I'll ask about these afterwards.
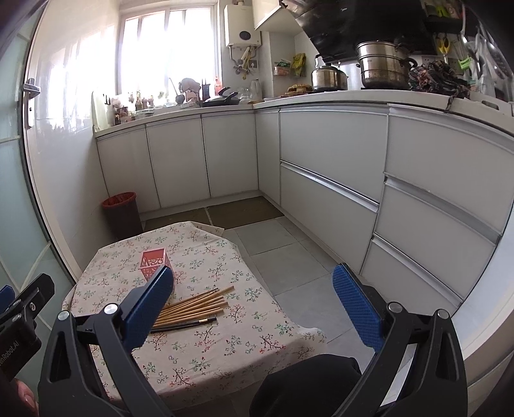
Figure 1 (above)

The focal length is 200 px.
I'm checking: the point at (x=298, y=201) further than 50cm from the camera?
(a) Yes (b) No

a

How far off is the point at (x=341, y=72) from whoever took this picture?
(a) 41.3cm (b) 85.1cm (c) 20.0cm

b

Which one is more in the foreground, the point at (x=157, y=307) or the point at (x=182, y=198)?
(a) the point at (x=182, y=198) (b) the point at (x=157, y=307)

b

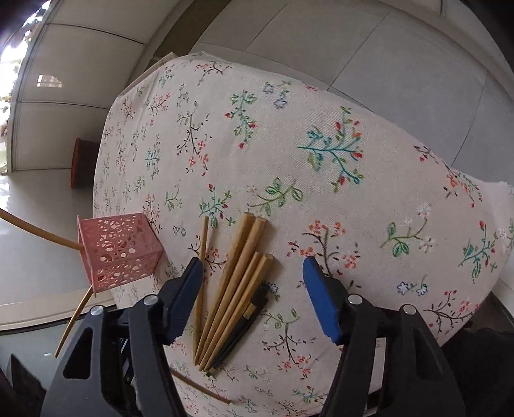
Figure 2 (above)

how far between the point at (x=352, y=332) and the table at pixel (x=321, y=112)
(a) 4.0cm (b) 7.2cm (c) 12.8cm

c

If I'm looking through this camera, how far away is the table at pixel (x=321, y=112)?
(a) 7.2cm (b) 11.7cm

b

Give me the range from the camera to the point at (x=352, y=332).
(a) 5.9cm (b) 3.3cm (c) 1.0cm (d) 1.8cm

a

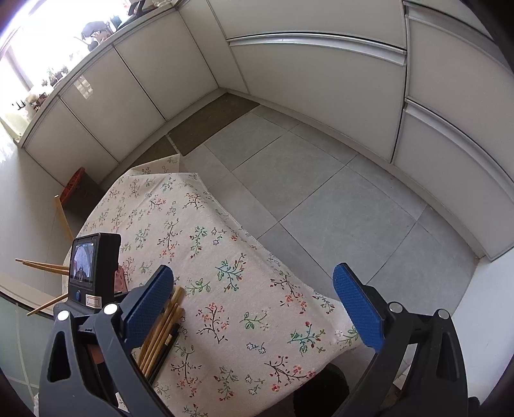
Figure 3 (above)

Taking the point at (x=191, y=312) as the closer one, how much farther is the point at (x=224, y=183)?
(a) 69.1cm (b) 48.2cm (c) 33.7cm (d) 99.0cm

b

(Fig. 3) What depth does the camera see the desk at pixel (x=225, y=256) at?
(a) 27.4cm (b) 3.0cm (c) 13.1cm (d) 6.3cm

a

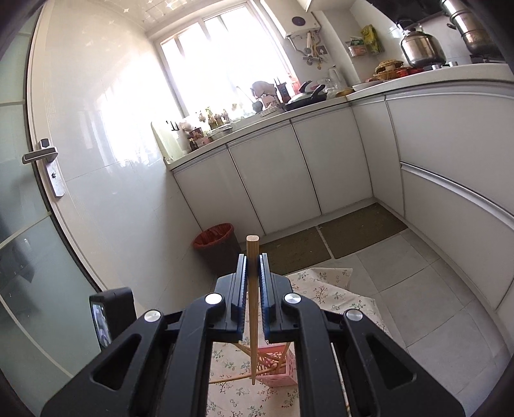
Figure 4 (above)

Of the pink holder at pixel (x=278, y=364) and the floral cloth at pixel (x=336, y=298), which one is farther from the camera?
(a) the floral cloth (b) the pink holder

a

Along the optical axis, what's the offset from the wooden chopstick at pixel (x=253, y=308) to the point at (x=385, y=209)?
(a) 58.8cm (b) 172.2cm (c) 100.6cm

c

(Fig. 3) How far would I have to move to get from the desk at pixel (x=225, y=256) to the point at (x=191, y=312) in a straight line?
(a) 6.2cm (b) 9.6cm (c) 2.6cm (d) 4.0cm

b

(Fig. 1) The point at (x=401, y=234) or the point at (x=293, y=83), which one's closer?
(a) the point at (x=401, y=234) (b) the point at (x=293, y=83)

a

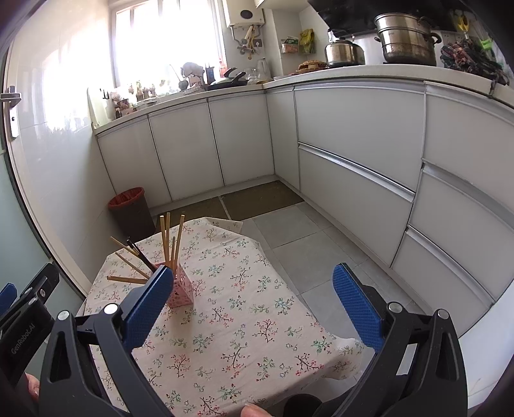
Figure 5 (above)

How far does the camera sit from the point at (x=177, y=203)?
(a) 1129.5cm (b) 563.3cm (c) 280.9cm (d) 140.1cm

d

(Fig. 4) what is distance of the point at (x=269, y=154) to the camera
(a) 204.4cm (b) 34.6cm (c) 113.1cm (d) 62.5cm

c

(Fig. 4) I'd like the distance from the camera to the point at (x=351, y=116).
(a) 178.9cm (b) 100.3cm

b

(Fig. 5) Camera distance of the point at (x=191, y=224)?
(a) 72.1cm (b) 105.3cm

a

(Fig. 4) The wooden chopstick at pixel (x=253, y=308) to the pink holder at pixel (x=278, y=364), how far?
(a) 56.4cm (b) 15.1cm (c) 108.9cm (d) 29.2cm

d

